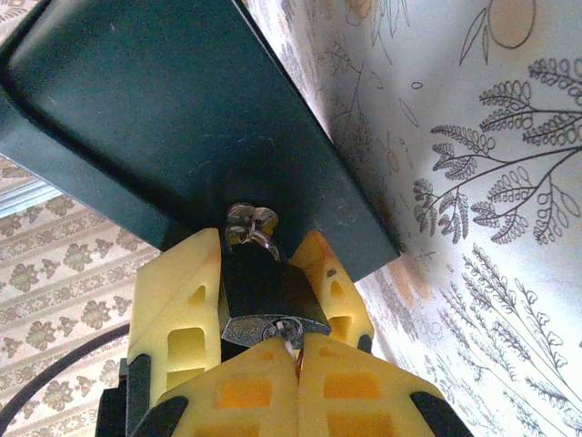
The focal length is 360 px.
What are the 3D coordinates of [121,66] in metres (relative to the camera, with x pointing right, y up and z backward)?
(-0.042, 0.037, -0.086)

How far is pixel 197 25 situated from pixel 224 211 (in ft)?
0.195

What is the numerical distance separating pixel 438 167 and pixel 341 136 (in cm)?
12.5

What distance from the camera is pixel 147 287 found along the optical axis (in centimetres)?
11.0

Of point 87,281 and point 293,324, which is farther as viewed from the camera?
point 87,281

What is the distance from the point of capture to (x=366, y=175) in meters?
0.203

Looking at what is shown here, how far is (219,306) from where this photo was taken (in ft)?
0.334

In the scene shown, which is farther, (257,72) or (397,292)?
(397,292)

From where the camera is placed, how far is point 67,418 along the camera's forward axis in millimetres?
785

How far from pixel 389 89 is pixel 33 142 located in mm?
110

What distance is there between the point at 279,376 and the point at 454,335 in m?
0.116

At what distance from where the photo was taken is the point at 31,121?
3.48 inches

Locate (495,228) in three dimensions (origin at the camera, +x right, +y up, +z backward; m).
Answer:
(0.052, -0.003, -0.091)

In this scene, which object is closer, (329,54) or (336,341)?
(336,341)

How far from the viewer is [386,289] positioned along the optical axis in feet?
0.914

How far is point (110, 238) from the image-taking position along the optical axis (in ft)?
2.733

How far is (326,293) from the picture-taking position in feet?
0.365

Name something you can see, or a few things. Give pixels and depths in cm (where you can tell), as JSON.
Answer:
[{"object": "padlock", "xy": [259, 284], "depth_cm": 10.5}, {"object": "key", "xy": [285, 333]}, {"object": "shackle", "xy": [253, 224], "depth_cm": 12.5}]
